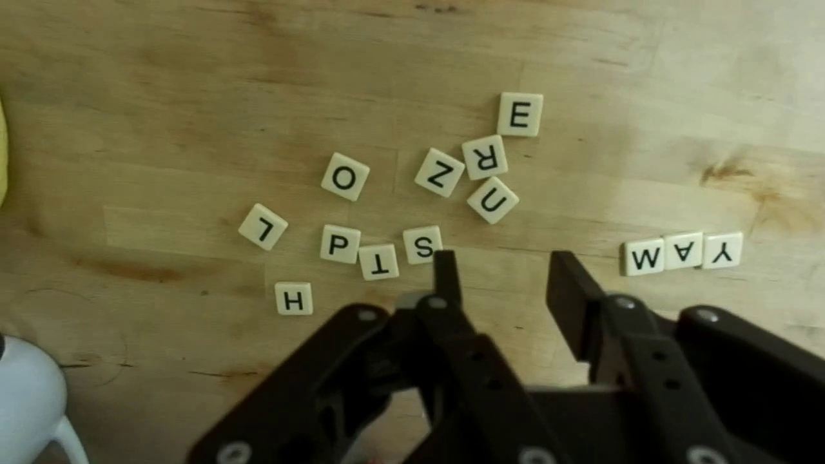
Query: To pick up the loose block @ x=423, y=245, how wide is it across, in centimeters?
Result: Approx. 1.9 cm
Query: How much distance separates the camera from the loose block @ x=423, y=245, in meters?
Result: Approx. 0.241 m
